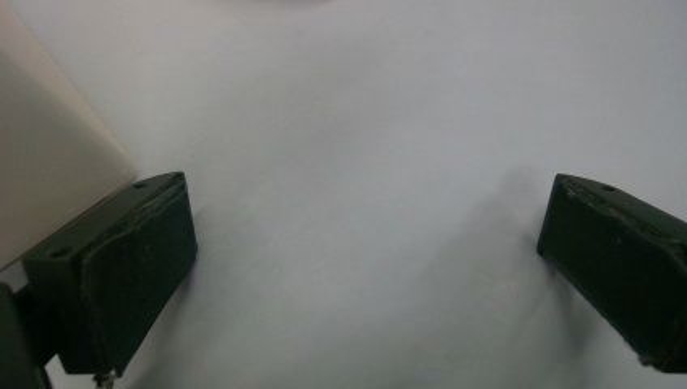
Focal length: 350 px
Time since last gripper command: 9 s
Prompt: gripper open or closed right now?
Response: It's open, with a wide gap between the two fingers.

Prompt: Check whether the distance from the camera to the point located at (51, 162) exceeds 18 centimetres.
Response: no

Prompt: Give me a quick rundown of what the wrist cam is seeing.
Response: Two dark gripper fingers come in from the lower left and right, over a plain pale grey surface with soft shadows. A flat beige or off-white object with a straight edge sits at the upper left, partly out of frame. There's also a sliver of something pinkish at the top edge, too cut off to identify.

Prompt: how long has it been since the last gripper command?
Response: It's been 9 s since the last gripper command.

